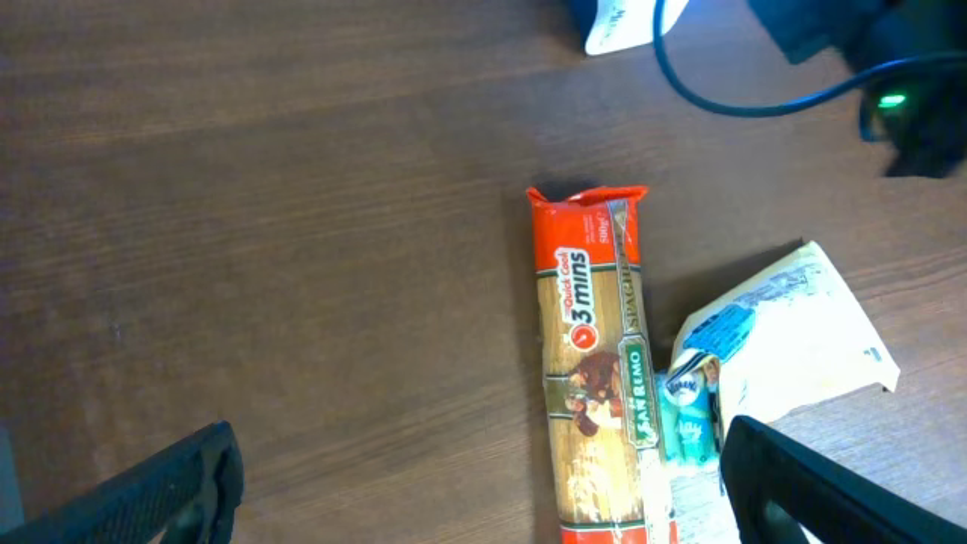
- the pasta packet located at column 599, row 378 camera range: 35.3 centimetres
- fingertip-to-pasta packet located at column 599, row 378 lateral offset: right: 8.2 centimetres
